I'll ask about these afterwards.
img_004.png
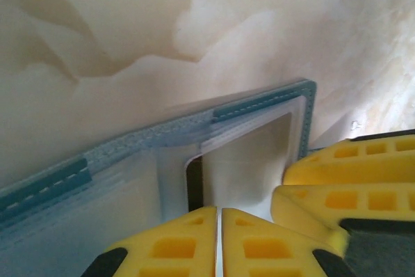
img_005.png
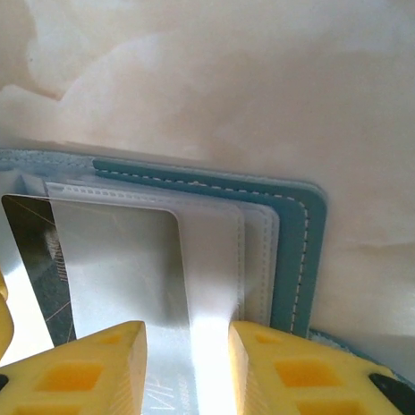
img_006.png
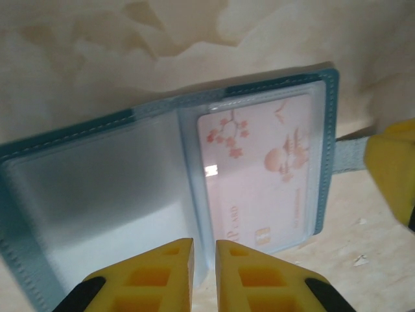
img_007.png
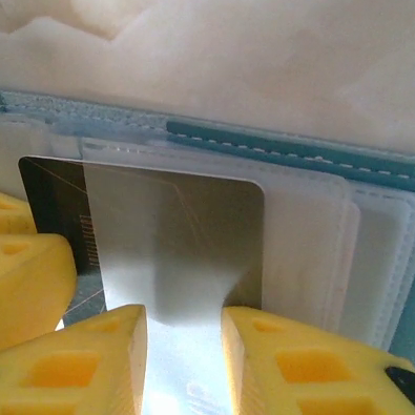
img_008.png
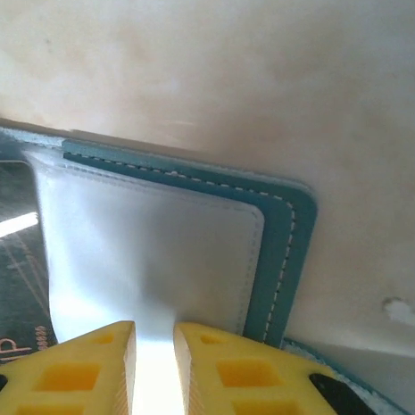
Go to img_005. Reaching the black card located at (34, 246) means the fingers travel 48mm to the left, 13mm up and 24mm forward.
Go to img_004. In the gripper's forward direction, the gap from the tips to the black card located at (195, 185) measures 9mm.
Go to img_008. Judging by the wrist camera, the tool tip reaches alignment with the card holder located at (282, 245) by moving up.
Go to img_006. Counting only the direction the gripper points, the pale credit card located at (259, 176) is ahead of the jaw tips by 39mm.
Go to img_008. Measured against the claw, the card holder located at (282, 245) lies right.
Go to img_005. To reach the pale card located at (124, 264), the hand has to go left.
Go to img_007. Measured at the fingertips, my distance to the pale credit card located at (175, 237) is 21mm.
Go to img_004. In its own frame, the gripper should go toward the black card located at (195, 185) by 9mm to the left and 8mm up.
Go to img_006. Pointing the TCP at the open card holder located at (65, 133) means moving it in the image up.
